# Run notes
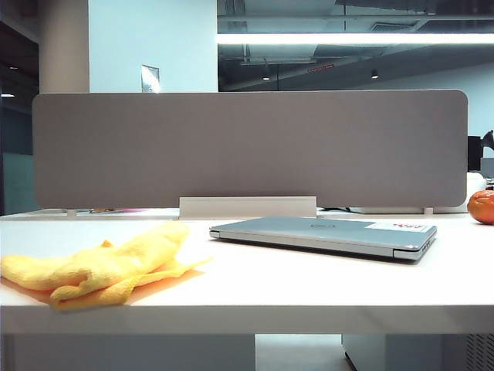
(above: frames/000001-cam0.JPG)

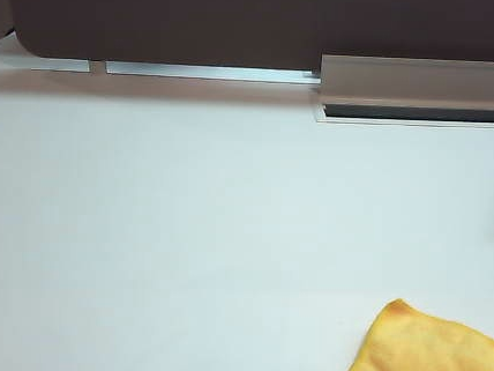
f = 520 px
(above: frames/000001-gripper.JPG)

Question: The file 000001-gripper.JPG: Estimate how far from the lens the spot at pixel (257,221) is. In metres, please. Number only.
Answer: 0.437

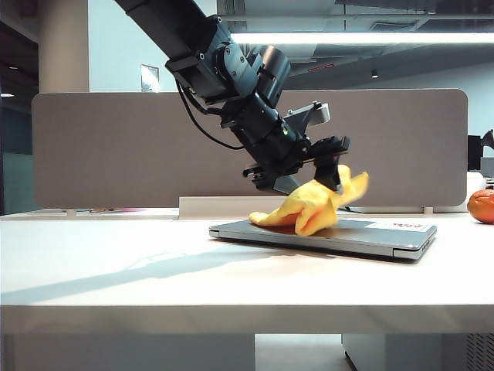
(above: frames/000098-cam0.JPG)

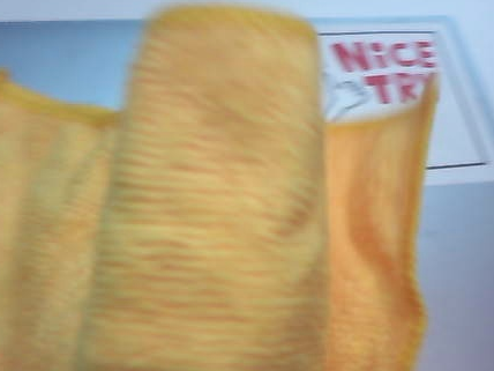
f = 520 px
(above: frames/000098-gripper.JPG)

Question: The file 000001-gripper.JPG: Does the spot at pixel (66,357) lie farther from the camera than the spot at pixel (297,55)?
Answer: no

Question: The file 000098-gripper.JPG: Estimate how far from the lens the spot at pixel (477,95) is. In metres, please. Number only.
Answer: 0.229

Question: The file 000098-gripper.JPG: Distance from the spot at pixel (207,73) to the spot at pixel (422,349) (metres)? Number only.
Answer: 0.133

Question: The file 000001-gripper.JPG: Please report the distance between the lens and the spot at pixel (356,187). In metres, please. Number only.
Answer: 0.494

